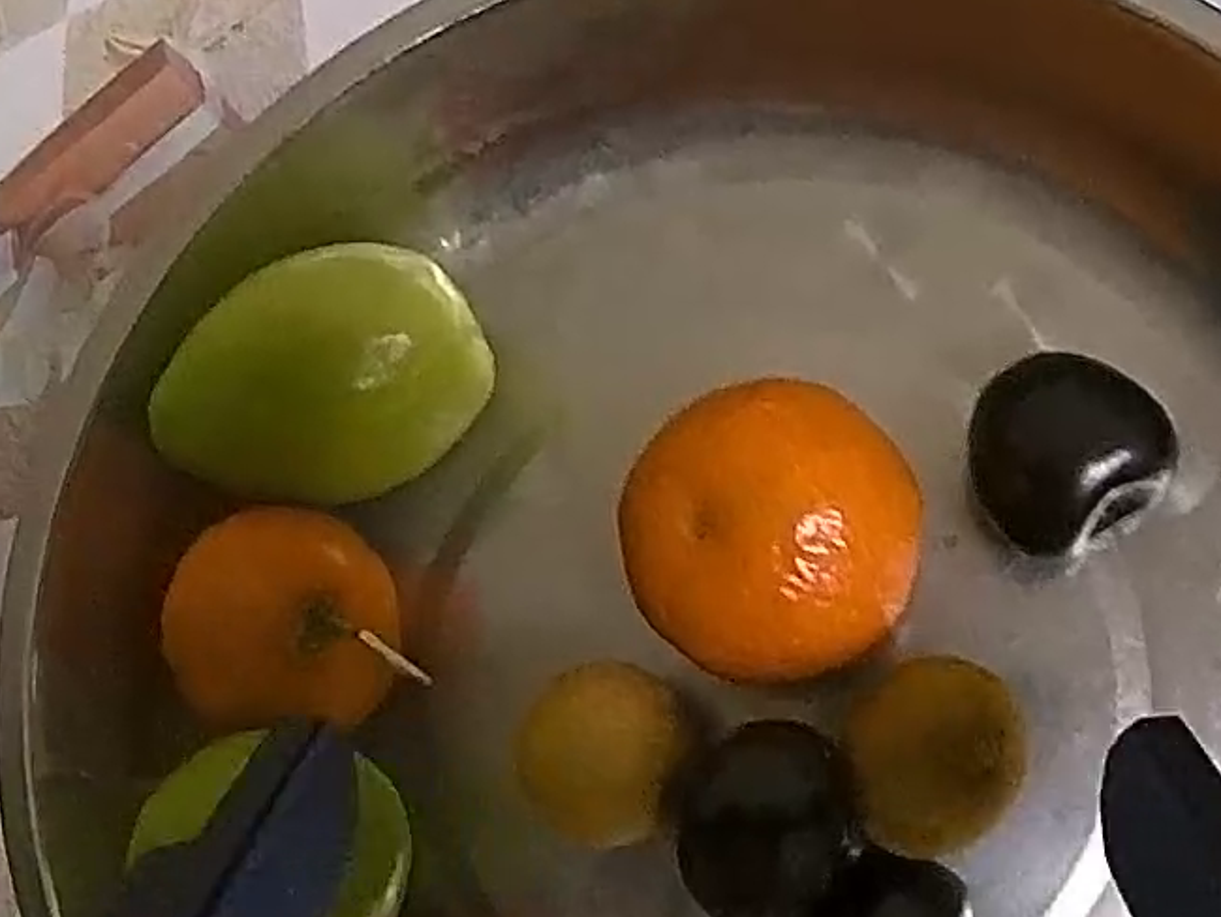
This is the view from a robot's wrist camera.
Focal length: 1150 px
Input: Is the dark round fruit near [1066, 436]'s width bigger than 10 millimetres? Answer yes or no.
Output: Yes.
Input: Checking: how far is the dark round fruit near [1066, 436] from my camera right now, in mm? Say it as you would aloud.
Output: One hundred forty-six millimetres.
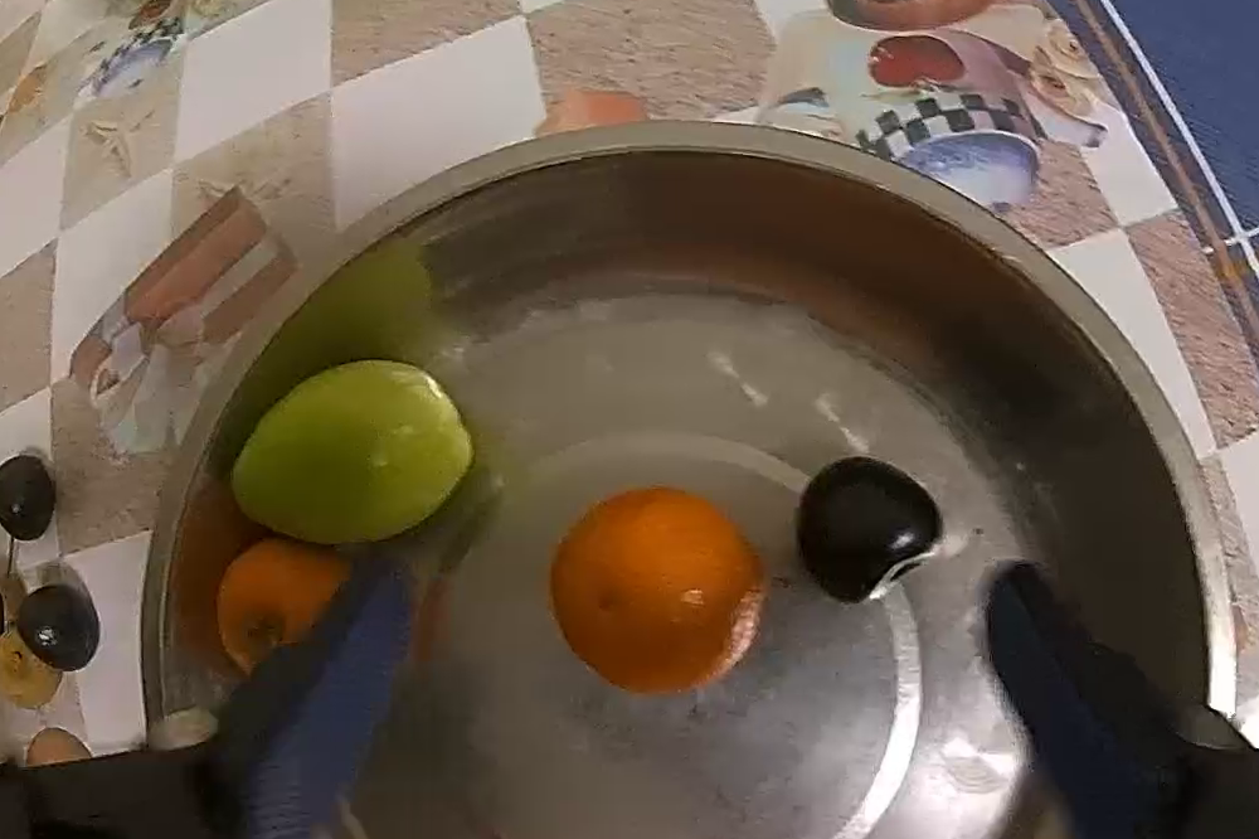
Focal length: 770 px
Input: Checking: how far is the dark round fruit near [870, 518] from my camera right now, in mm? Say it as you would aloud.
Output: One hundred forty-two millimetres.
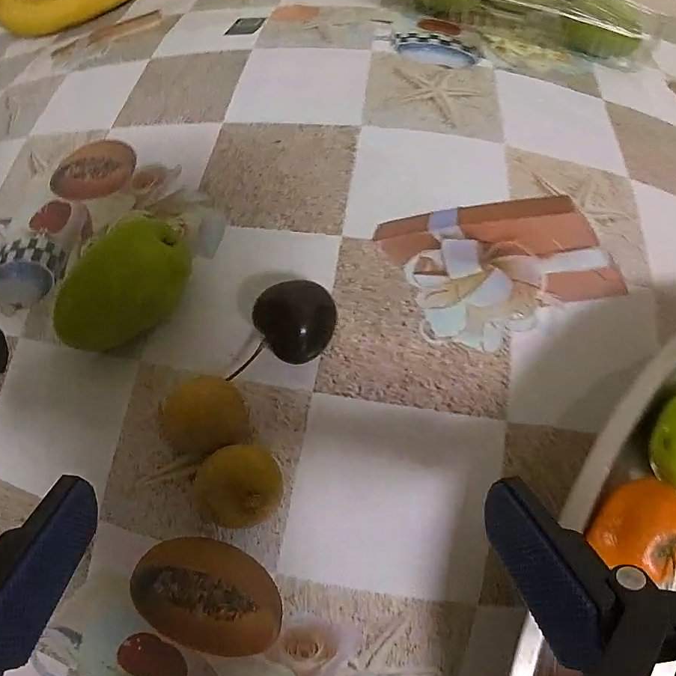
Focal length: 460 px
Input: Checking: how far is the small brown-yellow fruit near [237, 483] from my camera right now, in mm? Say it as you would aloud.
Output: One hundred twenty-five millimetres.
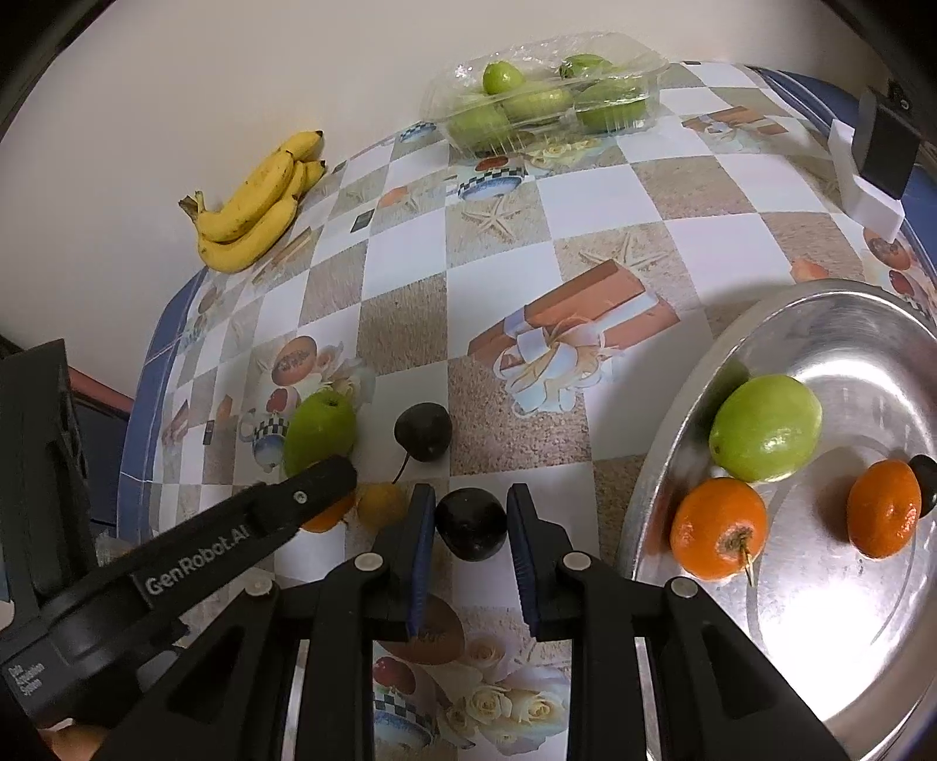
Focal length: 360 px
Input: Checking: how far is the dark round fruit near [469, 516] from my camera right now, in mm? Say it as you would aloud.
Output: One hundred sixteen millimetres.
